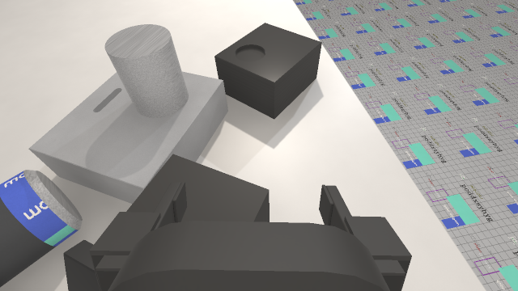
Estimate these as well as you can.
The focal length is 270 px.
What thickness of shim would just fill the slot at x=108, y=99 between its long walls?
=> Approx. 0.7 centimeters.
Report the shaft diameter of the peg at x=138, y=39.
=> Approx. 4.5 centimeters.
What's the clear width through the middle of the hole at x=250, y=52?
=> Approx. 3.0 centimeters.
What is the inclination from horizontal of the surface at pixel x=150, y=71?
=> Approx. 90°.
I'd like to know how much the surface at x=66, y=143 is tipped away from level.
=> Approx. 0°.
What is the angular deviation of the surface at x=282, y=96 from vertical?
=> Approx. 0°.
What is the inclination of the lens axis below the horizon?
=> Approx. 50°.
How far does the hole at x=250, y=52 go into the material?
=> Approx. 0.4 centimeters.
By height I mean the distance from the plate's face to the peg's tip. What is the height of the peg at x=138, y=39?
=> Approx. 5.5 centimeters.
